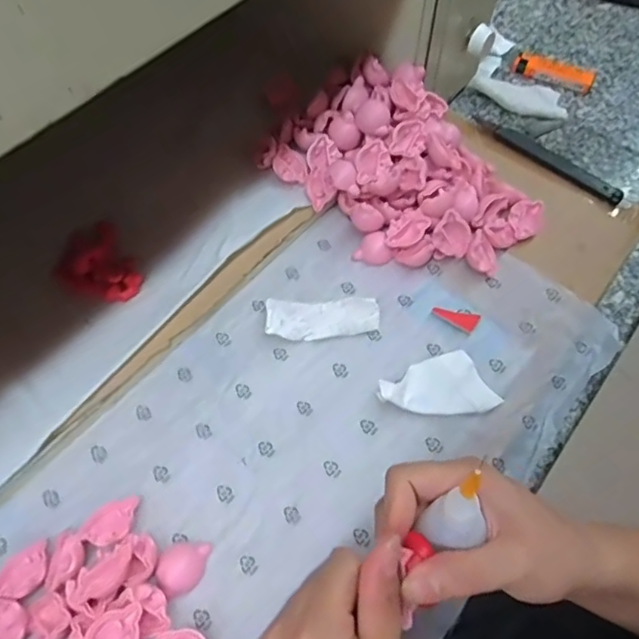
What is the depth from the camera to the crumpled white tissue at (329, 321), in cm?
39.5
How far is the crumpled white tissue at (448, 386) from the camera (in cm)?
37.6
